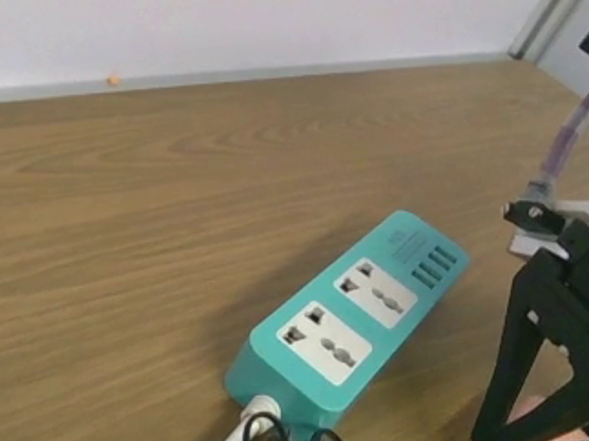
What's the distance to point (243,370) from the camera position?
Estimated at 29.4 centimeters.
At what distance from the camera does point (181,199) appear?
I'd say 38.8 centimeters.
distance from camera to point (382,208)?
It's roughly 45.9 centimeters from the lens.
Need depth of point (454,399) from the camera.
Depth: 35.5 centimeters.
I'd like to know the distance between point (454,399) and point (382,208).
I get 14.3 centimeters.
Tell me the distance between the camera and point (137,305).
Looks like 32.0 centimeters.
Give the depth of point (263,348) relative to the camera.
28.8 centimeters.
what depth is point (46,126) at
Maybe 39.1 centimeters.
